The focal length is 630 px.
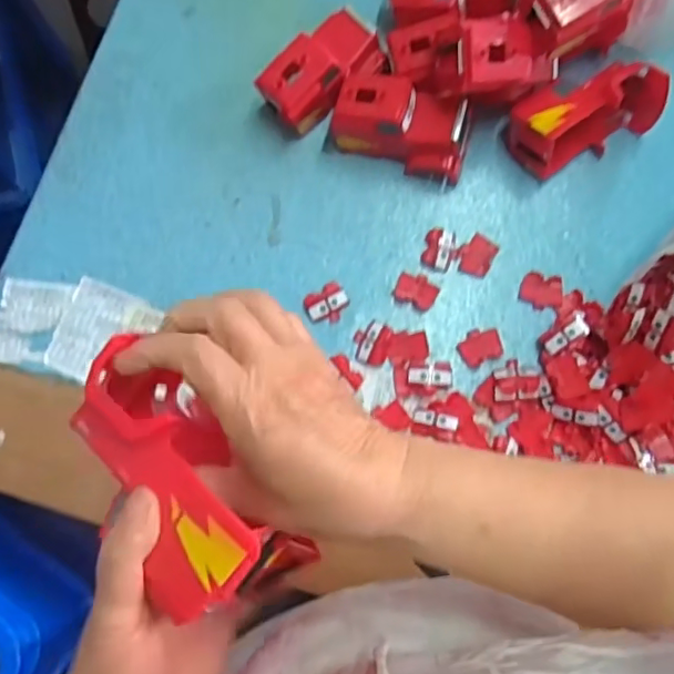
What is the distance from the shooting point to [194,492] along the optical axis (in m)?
0.274

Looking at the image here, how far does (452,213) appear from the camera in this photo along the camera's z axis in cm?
58.2

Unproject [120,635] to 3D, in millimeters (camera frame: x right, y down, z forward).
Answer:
(-92, 127, 265)

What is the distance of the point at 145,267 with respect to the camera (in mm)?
577

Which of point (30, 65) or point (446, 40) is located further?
point (30, 65)

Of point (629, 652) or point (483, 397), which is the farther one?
point (483, 397)

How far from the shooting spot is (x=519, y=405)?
1.767 feet

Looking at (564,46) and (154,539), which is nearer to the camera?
(154,539)

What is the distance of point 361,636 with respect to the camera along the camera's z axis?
335 mm

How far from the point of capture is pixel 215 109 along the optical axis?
23.82 inches

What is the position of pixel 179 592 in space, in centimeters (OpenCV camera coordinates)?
(-6.8, 11.0, 26.9)

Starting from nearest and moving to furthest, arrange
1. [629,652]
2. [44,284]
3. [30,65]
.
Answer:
[629,652]
[44,284]
[30,65]

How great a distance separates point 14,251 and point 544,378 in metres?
0.493

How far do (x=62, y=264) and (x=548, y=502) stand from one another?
477 mm

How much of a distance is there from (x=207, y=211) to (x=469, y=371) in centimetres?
28.3

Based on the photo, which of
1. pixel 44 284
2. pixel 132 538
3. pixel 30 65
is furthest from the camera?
pixel 30 65

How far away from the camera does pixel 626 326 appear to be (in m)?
0.499

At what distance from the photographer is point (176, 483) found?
0.278 m

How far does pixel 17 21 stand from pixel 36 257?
31.07 inches

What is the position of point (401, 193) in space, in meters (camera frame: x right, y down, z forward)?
(0.061, -0.136, 0.592)

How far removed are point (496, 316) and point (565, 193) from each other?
5.59 inches

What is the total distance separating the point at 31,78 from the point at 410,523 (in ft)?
3.807

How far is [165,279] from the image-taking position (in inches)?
22.63
